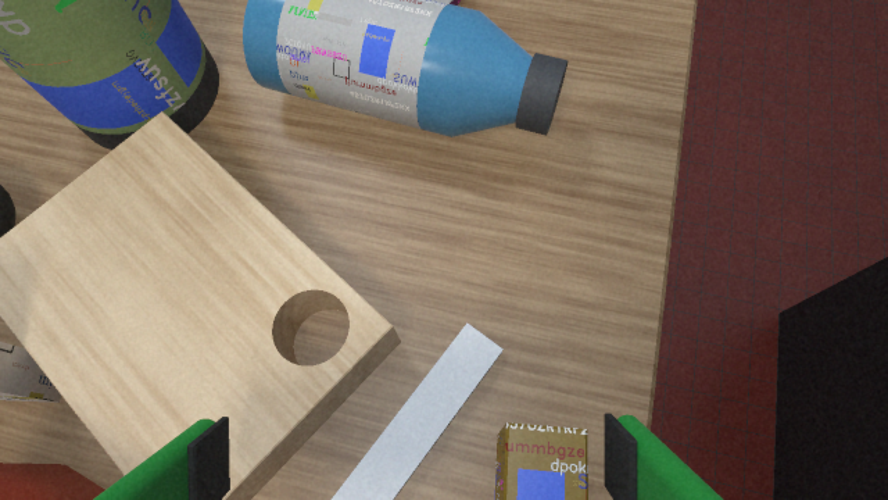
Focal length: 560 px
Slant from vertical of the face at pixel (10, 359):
0 deg
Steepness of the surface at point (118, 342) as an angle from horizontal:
0 deg
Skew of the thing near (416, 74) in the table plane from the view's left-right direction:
19 deg
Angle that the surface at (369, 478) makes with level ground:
0 deg
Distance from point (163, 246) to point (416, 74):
114 mm
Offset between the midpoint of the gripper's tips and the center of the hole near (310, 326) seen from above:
57 mm
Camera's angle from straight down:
22 deg
